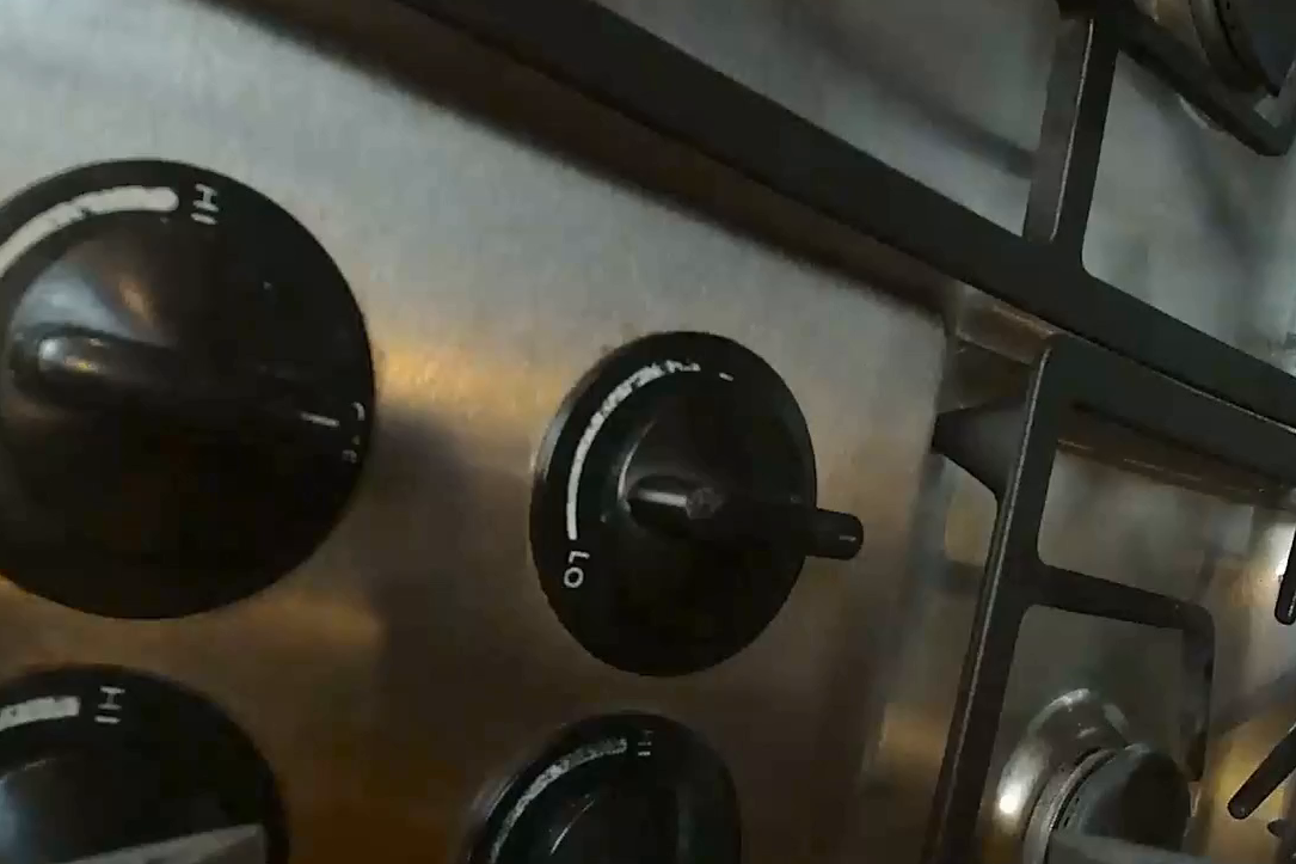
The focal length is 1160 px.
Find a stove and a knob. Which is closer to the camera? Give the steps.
Stove: at (511, 166), depth ≈ 20.2 cm
Knob: at (140, 356), depth ≈ 14.7 cm
Comparison: 14.7 < 20.2
Closer to the camera: knob
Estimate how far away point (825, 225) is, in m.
0.246
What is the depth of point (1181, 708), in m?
0.342
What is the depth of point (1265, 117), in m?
0.323
